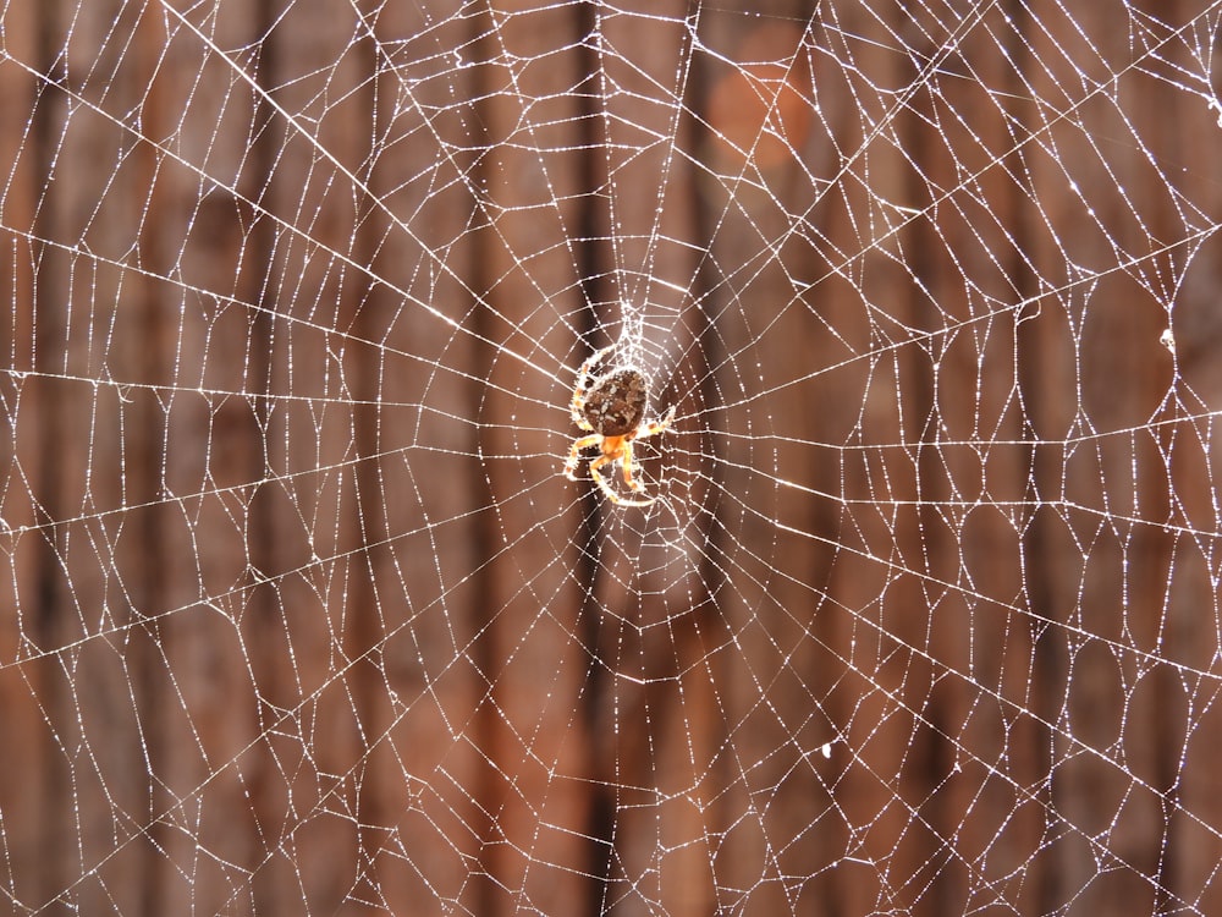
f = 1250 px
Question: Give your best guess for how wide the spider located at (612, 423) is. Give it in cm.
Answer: approx. 1.5 centimetres

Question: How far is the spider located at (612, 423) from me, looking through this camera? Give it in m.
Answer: approx. 0.184 metres

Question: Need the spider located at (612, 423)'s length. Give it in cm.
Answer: approx. 2.3 centimetres

